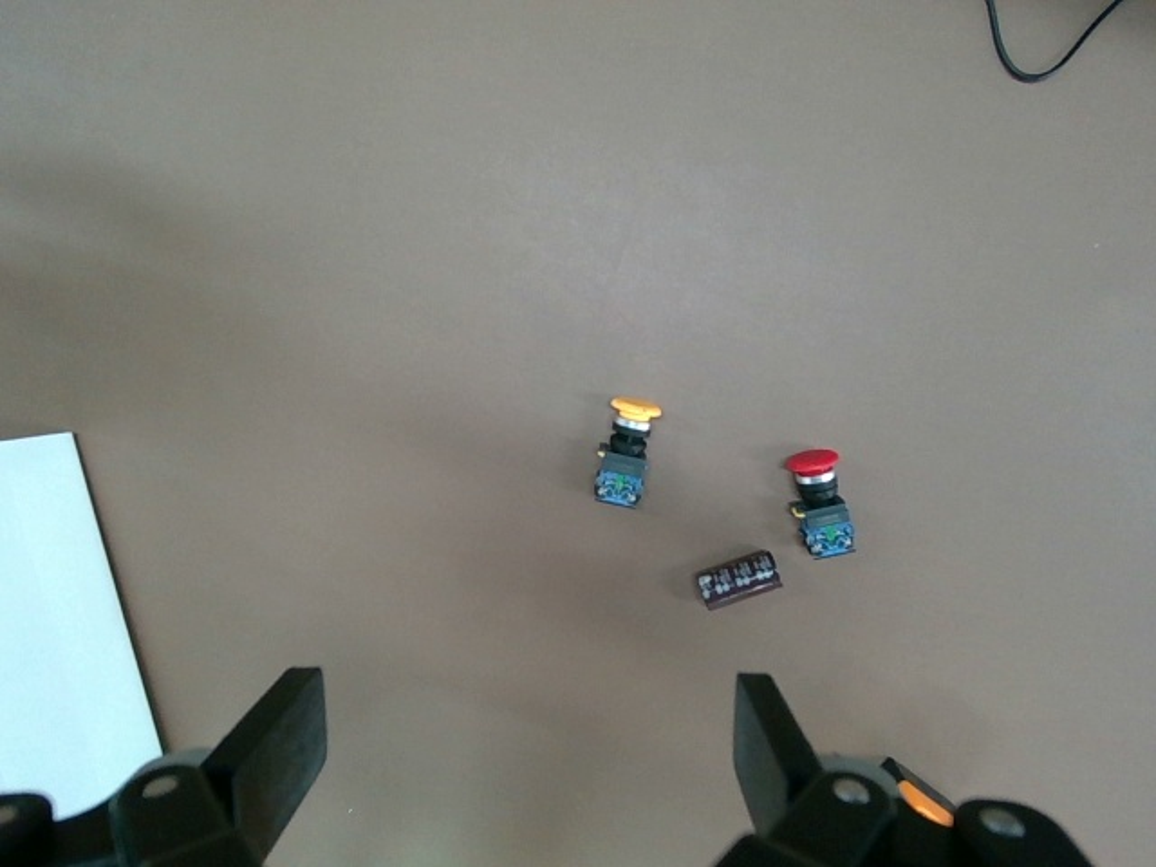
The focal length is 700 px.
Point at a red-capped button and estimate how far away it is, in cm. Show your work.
Location: (817, 461)
Edge pixels: (786, 463), (835, 463)
Apparent size = 835 − 786 = 49 px
Real size ≈ 3.5 cm
Depth = focal length × real size ÷ apparent size = 700 × 3.5 ÷ 49 = 50.0 cm
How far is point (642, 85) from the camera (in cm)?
51.6
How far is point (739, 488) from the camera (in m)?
0.554
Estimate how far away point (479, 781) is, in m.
0.607
